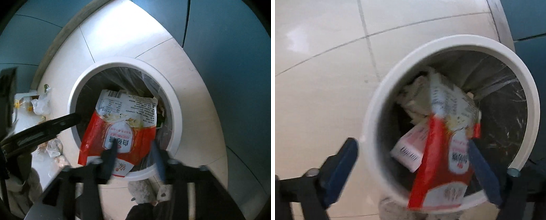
1. From where this photo was taken, how far away is the surface at (496,139)?
(A) 27.5 centimeters (B) 41.7 centimeters (C) 18.1 centimeters
(A) 27.5 centimeters
2. Which is the far one, the surface at (518,19) or the white round bin at (384,84)?
(A) the surface at (518,19) (B) the white round bin at (384,84)
(A) the surface at (518,19)
3. is the surface at (298,85) further away than 20 centimeters from cam
(A) Yes (B) No
(A) Yes
4. Let me check the distance from the white round bin at (384,84) to the surface at (426,33).
(A) 12.9 centimeters (B) 60.3 centimeters (C) 27.9 centimeters (D) 6.0 centimeters
(C) 27.9 centimeters
5. need distance the surface at (427,54) to the surface at (496,139)
(A) 21.6 centimeters (B) 82.3 centimeters (C) 42.2 centimeters
(A) 21.6 centimeters
6. Which of the surface at (372,207) and the surface at (426,33) is at the greater distance from the camera?
(A) the surface at (372,207) (B) the surface at (426,33)
(A) the surface at (372,207)
